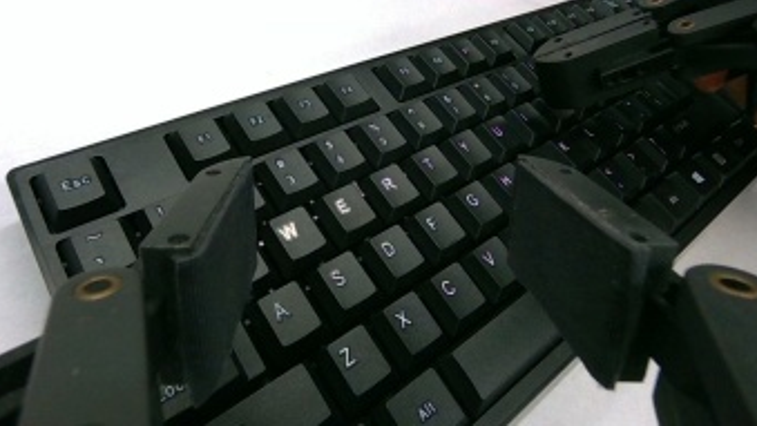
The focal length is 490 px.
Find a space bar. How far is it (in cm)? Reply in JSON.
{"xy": [483, 369], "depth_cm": 13.1}
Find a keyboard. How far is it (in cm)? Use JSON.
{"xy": [396, 333], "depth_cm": 13.0}
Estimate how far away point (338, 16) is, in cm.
24.3
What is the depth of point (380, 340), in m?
0.132
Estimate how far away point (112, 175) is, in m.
0.139
